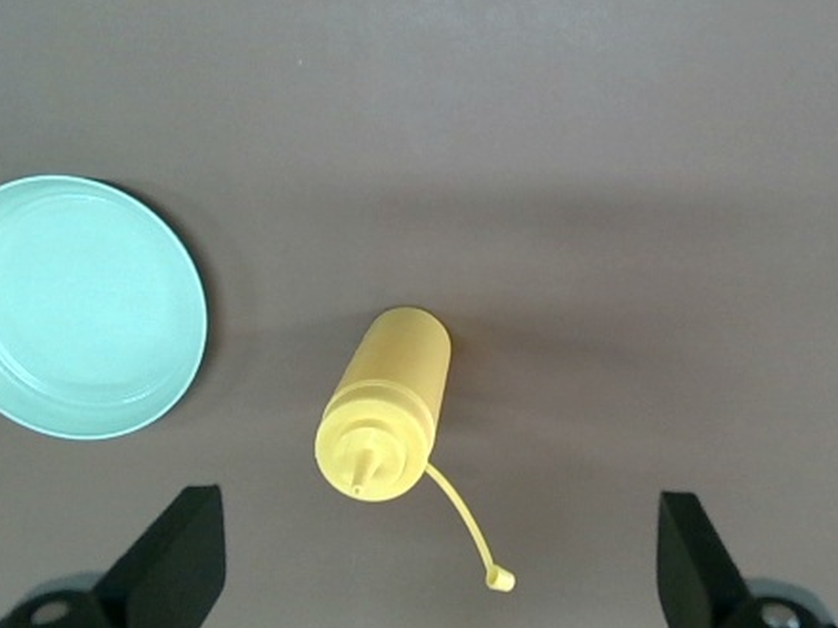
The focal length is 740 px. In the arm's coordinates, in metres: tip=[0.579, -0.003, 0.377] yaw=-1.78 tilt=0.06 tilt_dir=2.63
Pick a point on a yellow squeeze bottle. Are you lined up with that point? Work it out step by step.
Yellow squeeze bottle: at (375, 436)
Spot straight below the gripper: (487, 228)
Offset right in the image ~ -0.057 m
Offset up in the image ~ -0.083 m
Image right, in the arm's axes = (cos(yaw), sin(yaw)) = (cos(-1.78), sin(-1.78)) = (-0.208, -0.978)
Image up, in the arm's axes = (-sin(yaw), cos(yaw)) = (0.978, -0.208)
Move = offset right * image right + offset up * image up = -0.057 * (-0.208, -0.978) + (-0.083) * (0.978, -0.208) = (-0.069, 0.073) m
Target = tip + move = (0.579, -0.003) + (-0.069, 0.073) = (0.510, 0.070) m
Length of the move = sqrt((-0.069)**2 + 0.073**2) = 0.100 m
Lined up (within 0.02 m)? 0.100 >= 0.02, so no
